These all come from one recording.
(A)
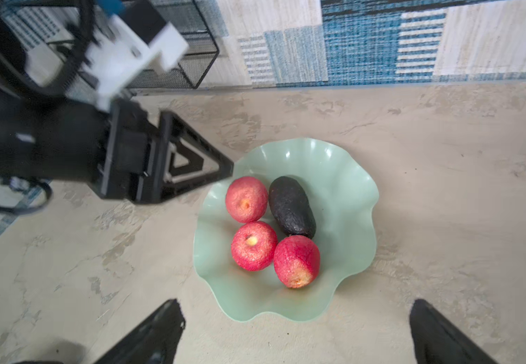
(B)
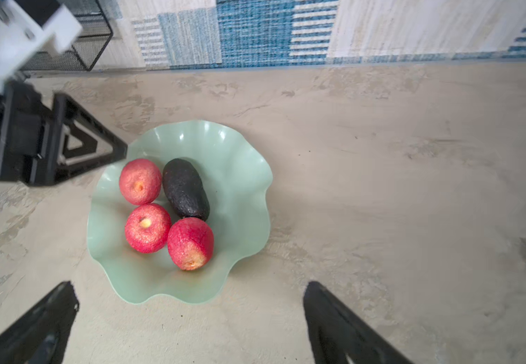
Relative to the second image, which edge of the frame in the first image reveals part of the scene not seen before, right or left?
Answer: left
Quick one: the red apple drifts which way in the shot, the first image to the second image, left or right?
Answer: left
